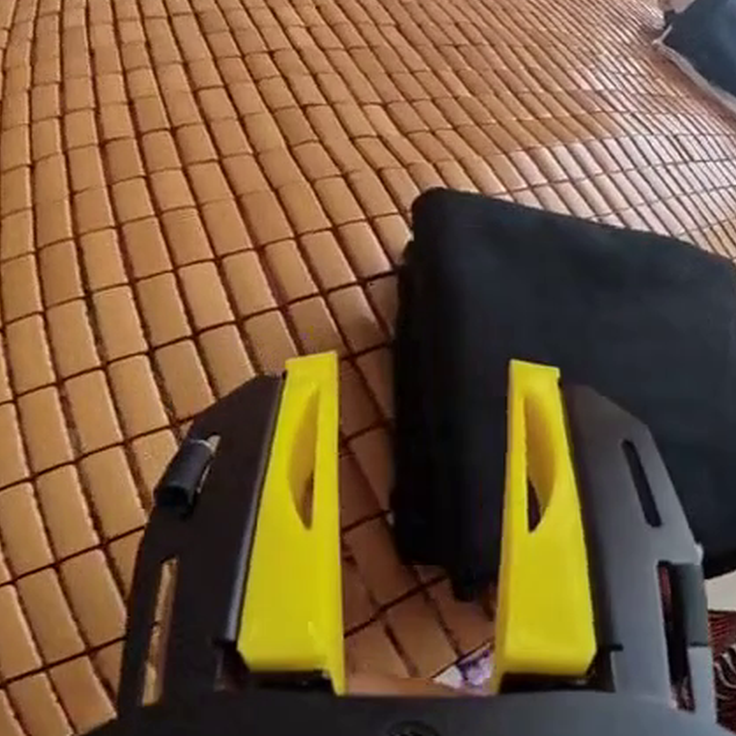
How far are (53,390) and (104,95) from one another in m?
0.24

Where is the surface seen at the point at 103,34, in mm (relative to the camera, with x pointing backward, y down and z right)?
(-352, -293, -248)

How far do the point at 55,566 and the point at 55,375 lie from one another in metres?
0.10

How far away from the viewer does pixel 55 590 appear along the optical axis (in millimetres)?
196

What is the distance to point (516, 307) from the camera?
0.829ft

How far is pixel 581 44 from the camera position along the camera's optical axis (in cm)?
54.3

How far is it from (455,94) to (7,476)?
459 millimetres

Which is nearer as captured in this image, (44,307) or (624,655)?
(624,655)

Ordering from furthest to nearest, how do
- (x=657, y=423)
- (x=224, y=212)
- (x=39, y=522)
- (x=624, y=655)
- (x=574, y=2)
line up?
(x=574, y=2) > (x=224, y=212) > (x=657, y=423) > (x=39, y=522) > (x=624, y=655)

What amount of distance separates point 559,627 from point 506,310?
20.5 cm

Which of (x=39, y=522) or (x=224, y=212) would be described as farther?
(x=224, y=212)

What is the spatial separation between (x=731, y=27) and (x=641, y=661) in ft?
3.01

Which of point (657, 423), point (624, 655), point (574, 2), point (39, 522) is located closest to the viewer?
point (624, 655)

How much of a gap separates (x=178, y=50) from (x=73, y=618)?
427mm

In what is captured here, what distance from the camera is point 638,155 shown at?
0.45 m

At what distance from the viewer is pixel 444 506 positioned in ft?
0.70

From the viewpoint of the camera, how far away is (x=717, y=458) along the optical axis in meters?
0.24

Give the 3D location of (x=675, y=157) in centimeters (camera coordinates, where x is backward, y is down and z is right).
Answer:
(-46.9, -24.6, 35.1)

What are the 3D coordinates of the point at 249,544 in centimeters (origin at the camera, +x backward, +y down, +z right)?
(-7.8, 2.9, -2.0)

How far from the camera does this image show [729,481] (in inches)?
9.35

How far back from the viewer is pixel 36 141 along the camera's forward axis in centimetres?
29.2

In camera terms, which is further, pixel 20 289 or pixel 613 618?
pixel 20 289

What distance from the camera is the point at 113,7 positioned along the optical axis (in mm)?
375
